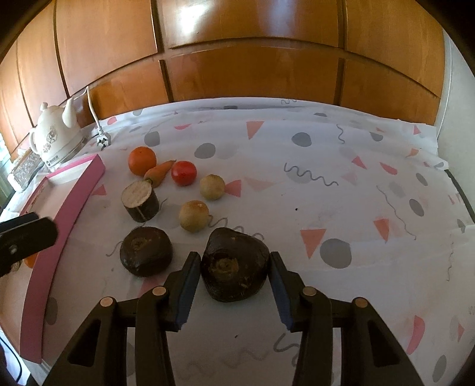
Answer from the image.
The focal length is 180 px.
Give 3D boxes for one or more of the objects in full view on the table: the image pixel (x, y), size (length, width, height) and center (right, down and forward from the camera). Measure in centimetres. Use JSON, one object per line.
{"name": "small beige potato", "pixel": [194, 216], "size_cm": [2.6, 2.1, 1.7], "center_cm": [-3.7, 2.1, 15.2]}

